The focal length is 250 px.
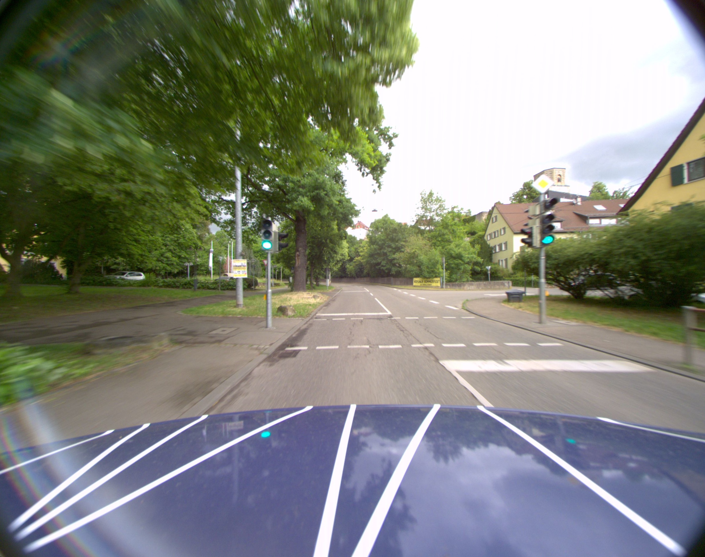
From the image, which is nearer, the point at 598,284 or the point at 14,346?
the point at 14,346

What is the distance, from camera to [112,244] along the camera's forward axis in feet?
49.9

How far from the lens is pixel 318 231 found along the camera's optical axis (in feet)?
86.5

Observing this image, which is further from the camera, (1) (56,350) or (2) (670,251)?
(2) (670,251)

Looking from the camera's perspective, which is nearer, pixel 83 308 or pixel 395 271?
pixel 83 308

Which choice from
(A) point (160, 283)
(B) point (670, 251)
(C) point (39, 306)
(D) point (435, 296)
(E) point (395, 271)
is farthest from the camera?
(E) point (395, 271)

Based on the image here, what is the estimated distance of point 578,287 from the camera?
41.9ft

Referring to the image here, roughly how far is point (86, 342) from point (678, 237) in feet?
53.5

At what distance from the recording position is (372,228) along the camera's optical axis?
43714 mm

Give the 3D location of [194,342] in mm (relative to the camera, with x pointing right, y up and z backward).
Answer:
(-4138, -1588, -6404)

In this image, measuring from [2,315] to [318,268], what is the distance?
2278cm

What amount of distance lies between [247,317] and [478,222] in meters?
73.8

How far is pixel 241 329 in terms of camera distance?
7.94 meters

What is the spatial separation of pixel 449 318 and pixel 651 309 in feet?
25.9

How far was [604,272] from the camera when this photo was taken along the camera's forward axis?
10532 millimetres

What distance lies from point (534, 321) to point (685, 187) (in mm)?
19006

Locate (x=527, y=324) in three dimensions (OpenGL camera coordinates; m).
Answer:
(5.86, -1.46, -8.35)

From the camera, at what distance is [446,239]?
125 feet

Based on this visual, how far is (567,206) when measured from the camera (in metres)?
40.9

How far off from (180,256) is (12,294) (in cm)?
4034

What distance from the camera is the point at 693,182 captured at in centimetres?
1618

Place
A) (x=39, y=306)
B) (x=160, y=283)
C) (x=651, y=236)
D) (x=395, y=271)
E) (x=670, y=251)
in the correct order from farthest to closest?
(x=395, y=271) > (x=160, y=283) > (x=39, y=306) > (x=651, y=236) > (x=670, y=251)

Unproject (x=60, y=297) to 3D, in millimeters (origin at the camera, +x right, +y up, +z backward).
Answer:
(-15110, -857, -12747)
